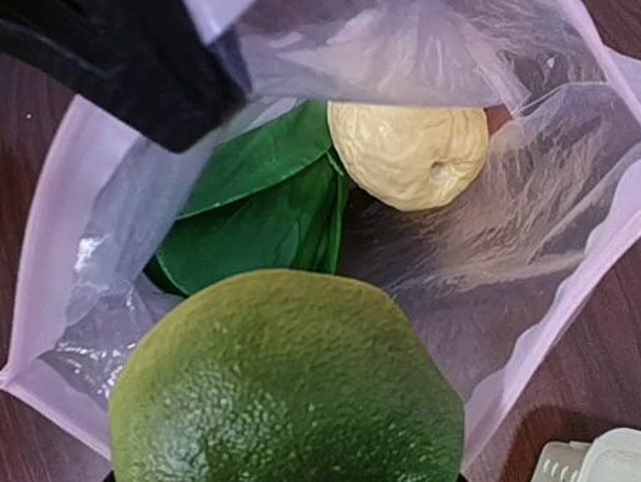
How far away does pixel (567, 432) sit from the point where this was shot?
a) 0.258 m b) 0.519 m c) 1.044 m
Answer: a
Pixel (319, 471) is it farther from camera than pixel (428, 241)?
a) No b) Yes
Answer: a
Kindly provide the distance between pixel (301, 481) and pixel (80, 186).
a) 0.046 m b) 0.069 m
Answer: b
